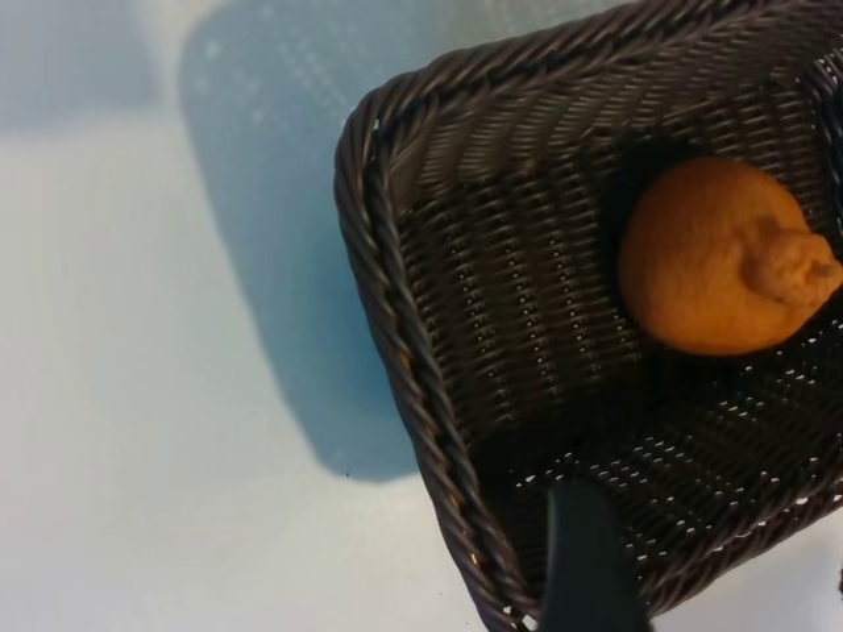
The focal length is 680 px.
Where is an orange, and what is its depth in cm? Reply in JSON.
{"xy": [725, 269], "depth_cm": 30.2}
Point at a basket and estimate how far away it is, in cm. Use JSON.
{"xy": [493, 167], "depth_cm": 32.6}
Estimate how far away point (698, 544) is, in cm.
27.1
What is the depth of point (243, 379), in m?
0.311
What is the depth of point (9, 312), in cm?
27.3
